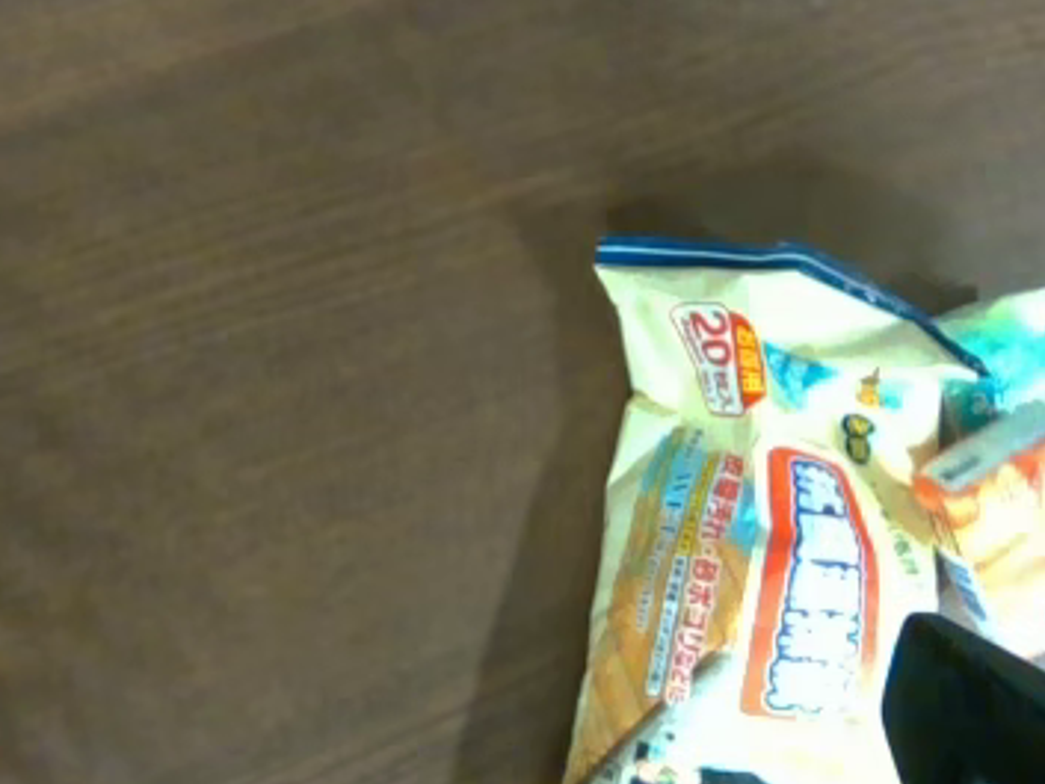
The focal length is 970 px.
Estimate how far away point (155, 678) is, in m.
0.33
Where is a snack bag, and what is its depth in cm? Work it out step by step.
Position in the image: (768, 572)
Endpoints: (605, 546), (933, 569)
Span in the image = sqrt((933 - 605)**2 + (569 - 546)**2) = 329 px
Actual span ~ 10.6 cm
Distance = focal length * actual span / span in the image = 970 * 10.6 / 329 = 31.3 cm
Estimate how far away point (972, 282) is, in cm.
36.8
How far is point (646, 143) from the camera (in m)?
0.36
